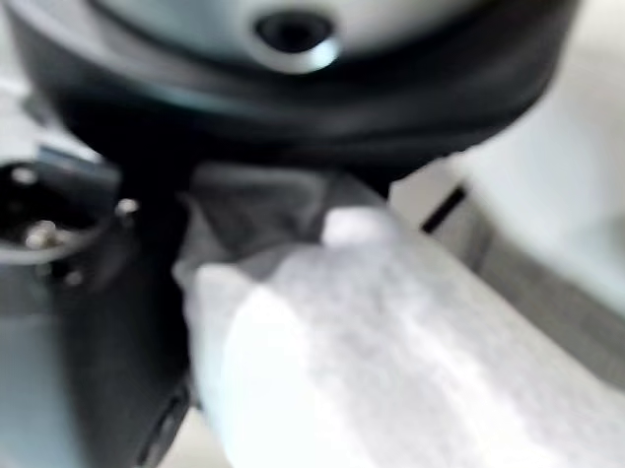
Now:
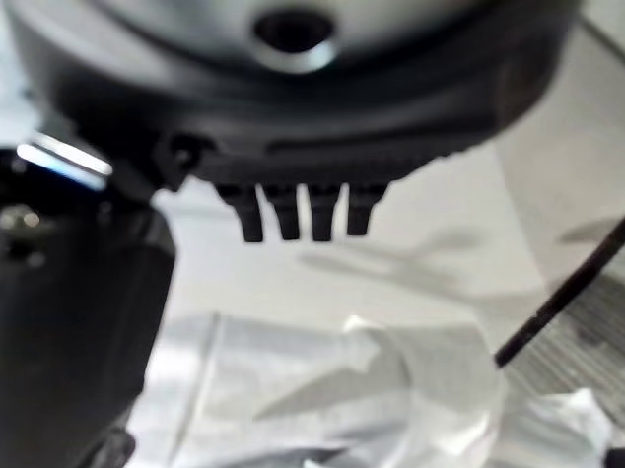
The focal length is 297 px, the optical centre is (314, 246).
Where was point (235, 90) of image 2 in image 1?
on the gripper
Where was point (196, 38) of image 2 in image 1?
on the gripper
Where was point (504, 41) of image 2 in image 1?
on the gripper
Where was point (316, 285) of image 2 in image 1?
hidden
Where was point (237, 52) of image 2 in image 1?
on the gripper
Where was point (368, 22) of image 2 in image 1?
moved
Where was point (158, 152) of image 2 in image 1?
on the gripper
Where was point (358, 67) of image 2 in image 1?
on the gripper
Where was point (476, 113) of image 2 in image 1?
on the gripper
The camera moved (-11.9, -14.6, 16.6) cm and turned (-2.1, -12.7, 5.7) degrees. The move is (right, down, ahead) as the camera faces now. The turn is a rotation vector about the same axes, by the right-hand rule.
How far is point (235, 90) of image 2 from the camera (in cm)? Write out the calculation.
Match in image 1: it moves with the camera, so can't triangulate
Estimated depth ~ 5.0 cm
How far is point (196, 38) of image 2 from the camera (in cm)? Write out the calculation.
Match in image 1: it moves with the camera, so can't triangulate
Estimated depth ~ 4.4 cm
